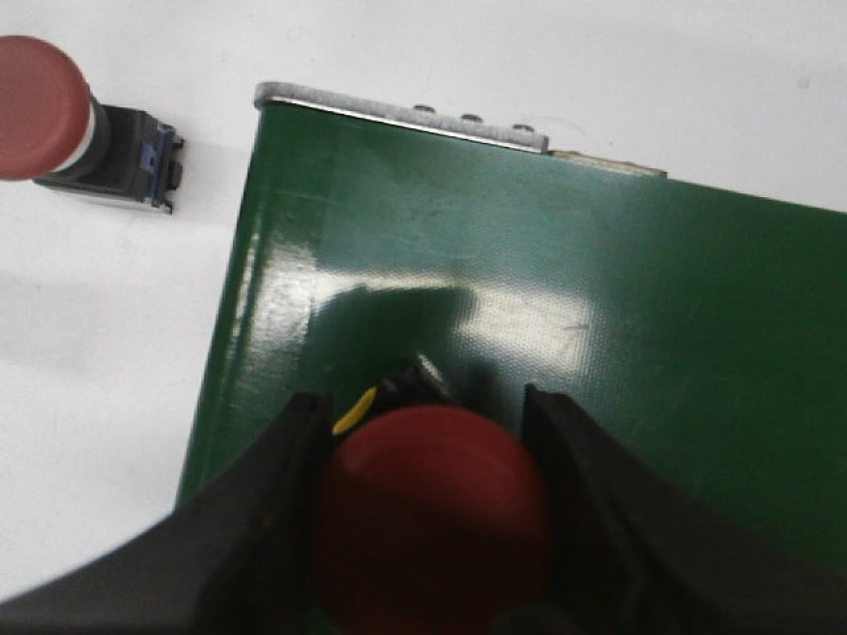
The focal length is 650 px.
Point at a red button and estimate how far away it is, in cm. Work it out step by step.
Pixel: (45, 98)
Edges: (44, 42), (44, 172)
Apparent size = 172 − 42 = 130 px
True size ≈ 3.3 cm
Depth = focal length × true size ÷ apparent size = 650 × 3.3 ÷ 130 = 16.5 cm
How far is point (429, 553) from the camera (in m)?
0.100
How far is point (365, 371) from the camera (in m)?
0.171
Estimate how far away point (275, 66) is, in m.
0.247
